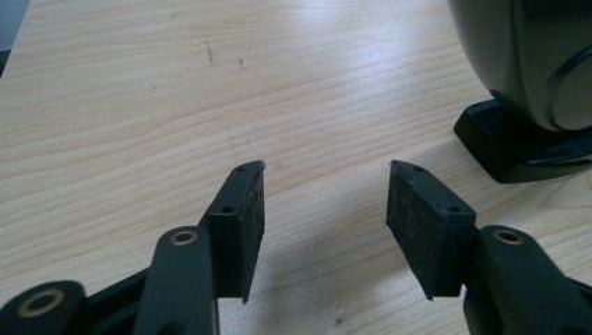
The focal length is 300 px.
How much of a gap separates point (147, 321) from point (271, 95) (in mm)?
171

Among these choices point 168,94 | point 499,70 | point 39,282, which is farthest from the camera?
point 168,94

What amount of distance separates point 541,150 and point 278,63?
6.62 inches

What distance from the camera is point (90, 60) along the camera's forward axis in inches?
9.16

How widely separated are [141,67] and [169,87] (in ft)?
0.119

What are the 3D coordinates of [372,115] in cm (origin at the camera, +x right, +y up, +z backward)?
(4.7, 3.3, -18.9)

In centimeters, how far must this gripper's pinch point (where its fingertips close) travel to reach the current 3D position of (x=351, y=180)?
5.0

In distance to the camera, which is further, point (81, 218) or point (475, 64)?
point (81, 218)

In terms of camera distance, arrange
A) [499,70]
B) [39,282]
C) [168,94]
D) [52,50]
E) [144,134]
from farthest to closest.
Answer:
[52,50] > [168,94] > [144,134] > [39,282] > [499,70]

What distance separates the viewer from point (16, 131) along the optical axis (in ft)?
0.621

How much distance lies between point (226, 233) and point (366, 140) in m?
0.122

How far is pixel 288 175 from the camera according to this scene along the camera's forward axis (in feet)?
0.536

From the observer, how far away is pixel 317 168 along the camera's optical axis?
166 mm

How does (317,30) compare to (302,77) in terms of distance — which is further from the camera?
(317,30)

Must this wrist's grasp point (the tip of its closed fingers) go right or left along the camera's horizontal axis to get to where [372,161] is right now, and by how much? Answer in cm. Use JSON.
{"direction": "right", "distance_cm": 3.2}

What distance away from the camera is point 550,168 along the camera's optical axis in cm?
14.8

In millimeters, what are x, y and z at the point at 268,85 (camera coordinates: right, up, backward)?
(-19, 56, -208)

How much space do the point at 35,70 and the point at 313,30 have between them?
0.708 feet

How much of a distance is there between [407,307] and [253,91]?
6.11 inches

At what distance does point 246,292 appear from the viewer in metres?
0.079

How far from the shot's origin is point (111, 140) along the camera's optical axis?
0.183m

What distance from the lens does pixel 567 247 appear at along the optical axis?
13.4 cm

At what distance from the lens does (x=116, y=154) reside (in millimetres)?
176

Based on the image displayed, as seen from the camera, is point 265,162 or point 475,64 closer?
point 475,64

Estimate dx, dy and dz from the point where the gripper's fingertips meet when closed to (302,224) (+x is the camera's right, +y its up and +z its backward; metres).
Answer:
(-0.007, -0.020, -0.033)

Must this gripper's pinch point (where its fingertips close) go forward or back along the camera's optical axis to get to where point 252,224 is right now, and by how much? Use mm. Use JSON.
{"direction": "back", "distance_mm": 27}

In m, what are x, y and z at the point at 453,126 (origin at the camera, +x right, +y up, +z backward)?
(0.094, 0.025, -0.181)
